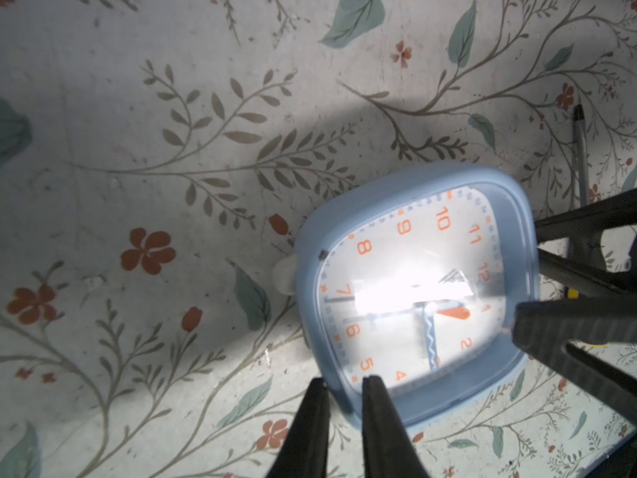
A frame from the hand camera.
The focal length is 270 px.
**Question:** What's the distance to the spot at pixel (571, 161) from the camera position in centimetres?
**Answer:** About 16.5 centimetres

**Question:** Estimate how far from the lens the spot at pixel (208, 147) is. In centimetres, please.
**Answer:** About 10.2 centimetres

**Question:** I need the actual distance from the spot at pixel (208, 147) to the spot at pixel (536, 430), not the on-screen one. In centimetres, please.
**Answer:** About 29.1 centimetres

**Question:** Looking at this photo, is the spot at pixel (165, 208) or the spot at pixel (463, 155) farther from where the picture was taken?
**Answer:** The spot at pixel (463, 155)

**Question:** If I drew a straight line from the spot at pixel (165, 208) to the spot at pixel (463, 155), how long would it be in centimetres?
**Answer:** About 14.1 centimetres

**Question:** Compute the depth of the spot at pixel (559, 15) in camera coordinates. In centimetres, please.
**Answer:** About 14.4 centimetres

